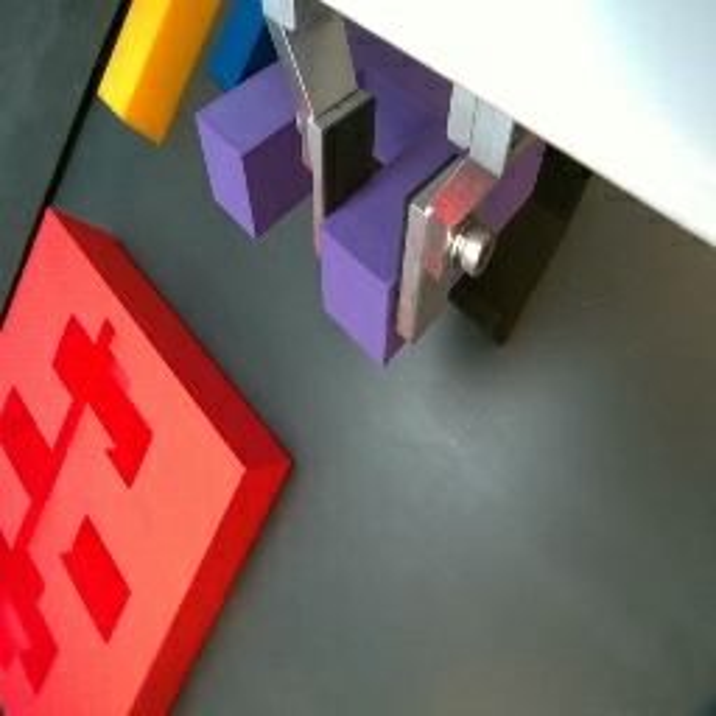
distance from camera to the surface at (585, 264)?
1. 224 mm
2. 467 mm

1

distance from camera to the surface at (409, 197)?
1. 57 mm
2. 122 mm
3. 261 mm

2

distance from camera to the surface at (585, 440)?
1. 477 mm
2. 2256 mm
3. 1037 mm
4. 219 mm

4

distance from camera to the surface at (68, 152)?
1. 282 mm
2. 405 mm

2

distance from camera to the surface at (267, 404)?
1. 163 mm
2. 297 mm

2

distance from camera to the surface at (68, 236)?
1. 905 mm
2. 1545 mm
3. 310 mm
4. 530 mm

3

